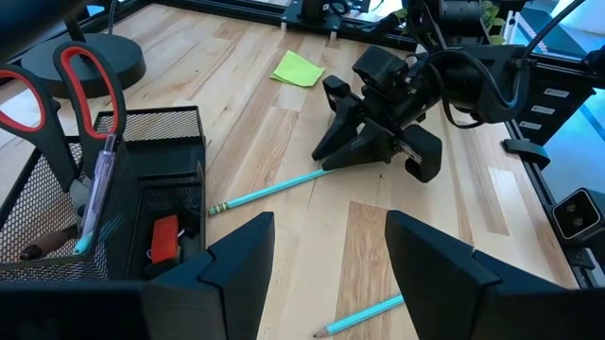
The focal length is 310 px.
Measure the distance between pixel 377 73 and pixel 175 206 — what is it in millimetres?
246

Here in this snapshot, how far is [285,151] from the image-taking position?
0.388m

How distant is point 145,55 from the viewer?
515mm

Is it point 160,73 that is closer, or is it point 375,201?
point 375,201

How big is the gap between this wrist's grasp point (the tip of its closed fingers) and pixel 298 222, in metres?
0.209

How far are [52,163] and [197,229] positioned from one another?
0.407ft

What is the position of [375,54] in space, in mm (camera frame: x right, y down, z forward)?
(79, -131, 338)

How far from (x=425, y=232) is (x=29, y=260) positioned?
0.656 feet

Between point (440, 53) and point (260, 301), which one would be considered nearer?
point (260, 301)

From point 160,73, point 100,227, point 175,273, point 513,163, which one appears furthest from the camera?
point 160,73

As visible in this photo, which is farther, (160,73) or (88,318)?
(160,73)

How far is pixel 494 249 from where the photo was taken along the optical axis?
318 millimetres

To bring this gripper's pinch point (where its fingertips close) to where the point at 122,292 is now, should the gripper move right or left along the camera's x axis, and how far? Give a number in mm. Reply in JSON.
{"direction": "left", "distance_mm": 31}

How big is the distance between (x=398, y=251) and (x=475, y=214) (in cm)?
30.6

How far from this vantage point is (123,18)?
60.6 centimetres

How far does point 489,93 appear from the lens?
0.952ft

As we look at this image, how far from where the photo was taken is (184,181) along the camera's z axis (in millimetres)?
281

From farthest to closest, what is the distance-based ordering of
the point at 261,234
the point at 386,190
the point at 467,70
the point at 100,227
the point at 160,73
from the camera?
the point at 160,73 → the point at 386,190 → the point at 467,70 → the point at 100,227 → the point at 261,234

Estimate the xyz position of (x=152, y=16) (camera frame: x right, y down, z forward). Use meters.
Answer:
(-0.314, -0.323, 0.627)

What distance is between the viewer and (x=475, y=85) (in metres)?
0.307

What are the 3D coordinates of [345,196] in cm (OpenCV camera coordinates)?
(4.6, 2.8, 34.6)

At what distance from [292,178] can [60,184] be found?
0.704 feet

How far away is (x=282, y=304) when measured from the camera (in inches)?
10.05

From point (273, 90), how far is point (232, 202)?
0.769ft

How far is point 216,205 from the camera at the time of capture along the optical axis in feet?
1.046

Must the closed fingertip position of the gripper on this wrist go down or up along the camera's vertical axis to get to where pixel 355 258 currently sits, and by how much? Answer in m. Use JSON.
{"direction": "down", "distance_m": 0.063}

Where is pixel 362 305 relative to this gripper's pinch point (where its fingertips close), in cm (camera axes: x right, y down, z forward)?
(4.0, 9.6, 15.3)
